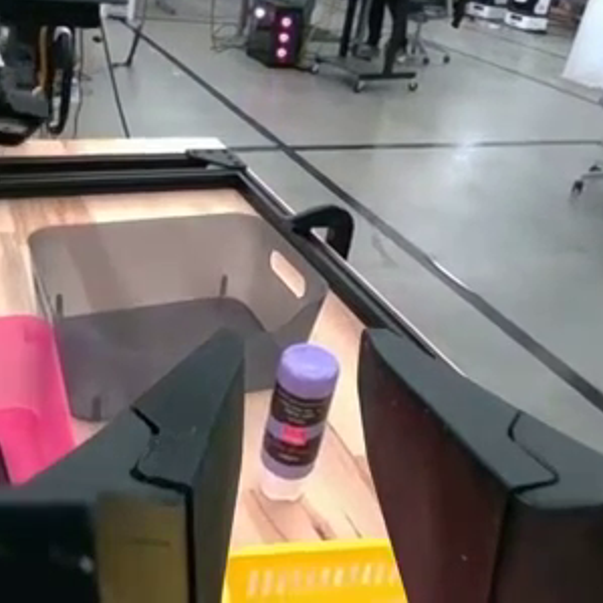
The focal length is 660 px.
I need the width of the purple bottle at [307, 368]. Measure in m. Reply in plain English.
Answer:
I'd say 0.03 m.
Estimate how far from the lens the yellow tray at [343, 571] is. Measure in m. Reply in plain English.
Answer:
It's roughly 0.31 m from the lens.
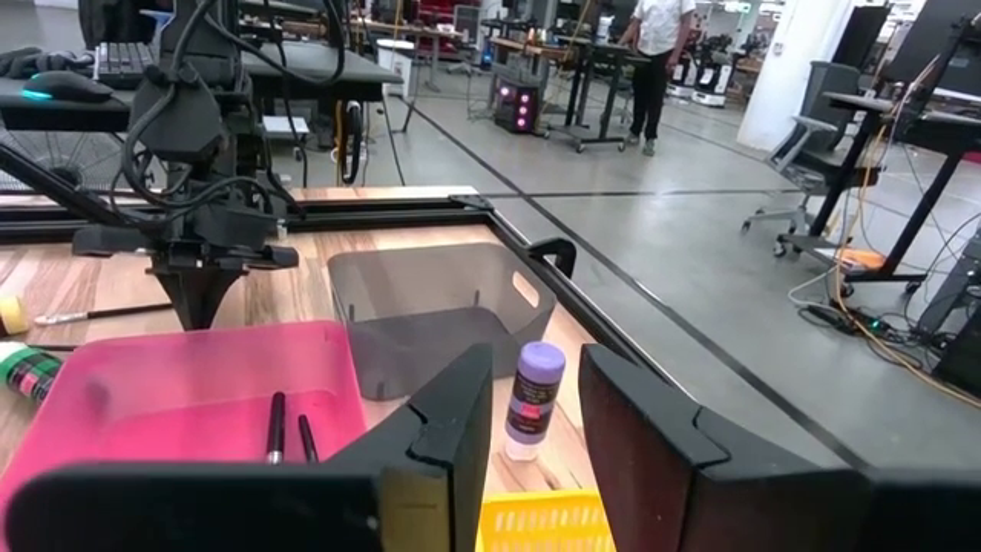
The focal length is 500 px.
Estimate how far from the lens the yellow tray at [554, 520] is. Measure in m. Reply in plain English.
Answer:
It's roughly 0.31 m from the lens.
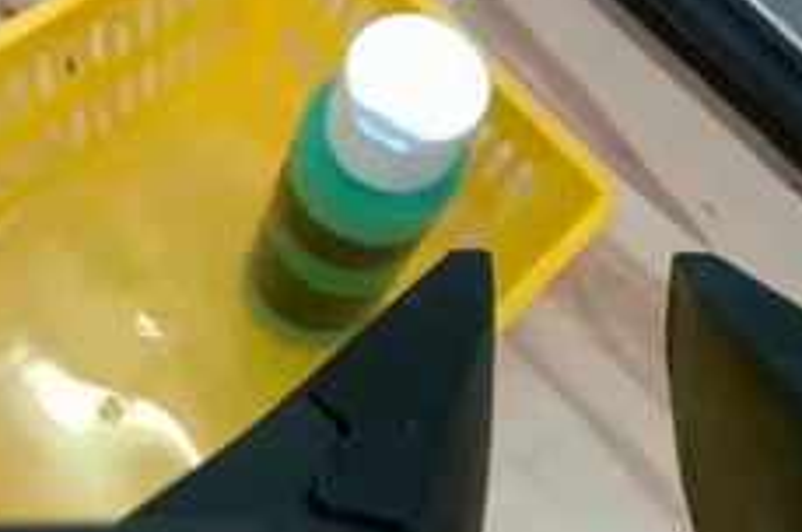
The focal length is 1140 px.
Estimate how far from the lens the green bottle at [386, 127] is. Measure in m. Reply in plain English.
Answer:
It's roughly 0.20 m from the lens.
